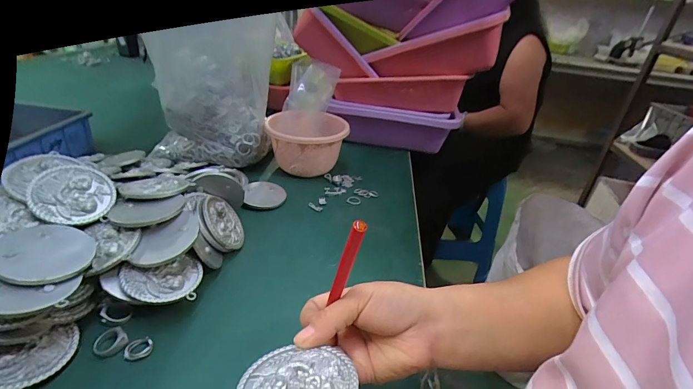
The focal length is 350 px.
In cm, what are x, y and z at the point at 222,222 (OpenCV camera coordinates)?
(-15.6, 3.5, 44.8)

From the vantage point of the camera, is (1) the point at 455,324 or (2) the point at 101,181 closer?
(1) the point at 455,324

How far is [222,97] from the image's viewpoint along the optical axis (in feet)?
1.994

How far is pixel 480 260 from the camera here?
1403 millimetres

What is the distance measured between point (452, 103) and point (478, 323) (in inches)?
20.25

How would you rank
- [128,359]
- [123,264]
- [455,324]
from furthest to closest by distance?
[123,264] > [128,359] > [455,324]

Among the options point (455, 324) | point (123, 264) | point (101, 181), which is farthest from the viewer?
point (101, 181)

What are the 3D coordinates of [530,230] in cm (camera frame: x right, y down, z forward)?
(52.2, 10.2, 100.5)

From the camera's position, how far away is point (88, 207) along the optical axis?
37.7cm

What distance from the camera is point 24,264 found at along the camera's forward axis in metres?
0.302

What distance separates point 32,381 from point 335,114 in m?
0.561

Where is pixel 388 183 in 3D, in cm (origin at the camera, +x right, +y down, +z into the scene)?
(7.6, -2.0, 64.1)

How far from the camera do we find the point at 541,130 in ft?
7.496

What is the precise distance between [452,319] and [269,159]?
483 millimetres

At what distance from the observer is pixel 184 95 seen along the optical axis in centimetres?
57.2

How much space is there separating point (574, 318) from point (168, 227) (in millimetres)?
389

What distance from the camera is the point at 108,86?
1018 millimetres

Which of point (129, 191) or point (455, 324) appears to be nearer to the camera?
point (455, 324)

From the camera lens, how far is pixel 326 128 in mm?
707

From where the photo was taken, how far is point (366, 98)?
0.707 meters

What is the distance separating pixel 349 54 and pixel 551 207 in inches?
28.44

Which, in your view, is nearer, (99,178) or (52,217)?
(52,217)

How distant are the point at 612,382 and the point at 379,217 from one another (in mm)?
399
